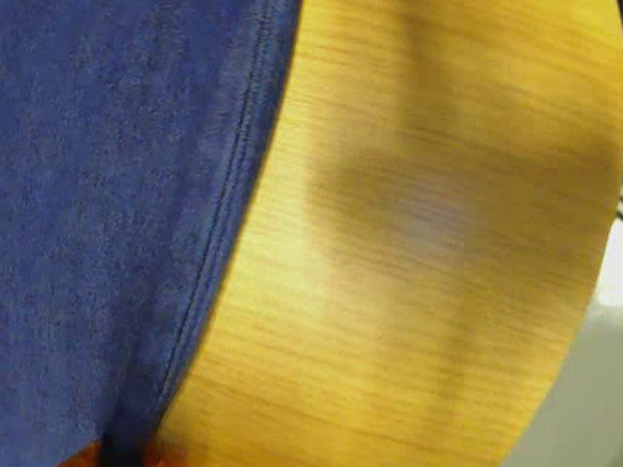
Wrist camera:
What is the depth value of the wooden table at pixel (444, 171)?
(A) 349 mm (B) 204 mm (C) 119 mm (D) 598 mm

C

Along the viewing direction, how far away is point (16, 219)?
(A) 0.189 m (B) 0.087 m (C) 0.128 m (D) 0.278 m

C

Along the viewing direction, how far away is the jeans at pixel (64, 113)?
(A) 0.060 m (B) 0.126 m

B

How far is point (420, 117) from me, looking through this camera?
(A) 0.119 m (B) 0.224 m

A

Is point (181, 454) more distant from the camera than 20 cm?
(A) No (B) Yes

A

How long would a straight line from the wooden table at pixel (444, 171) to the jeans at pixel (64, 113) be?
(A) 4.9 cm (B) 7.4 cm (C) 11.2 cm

C

